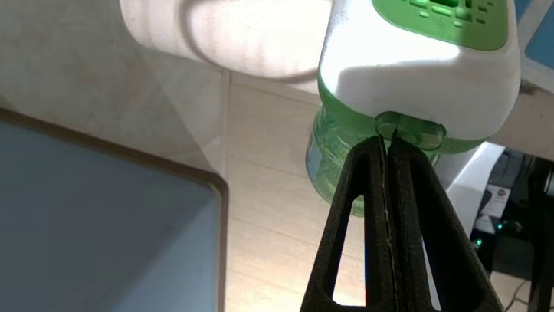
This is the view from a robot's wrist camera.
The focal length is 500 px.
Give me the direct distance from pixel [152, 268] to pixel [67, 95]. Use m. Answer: around 0.59 m
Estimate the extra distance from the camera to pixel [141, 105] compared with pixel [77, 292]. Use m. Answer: around 0.31 m
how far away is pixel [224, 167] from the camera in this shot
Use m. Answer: around 1.34 m
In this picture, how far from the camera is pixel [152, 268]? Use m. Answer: around 1.12 m
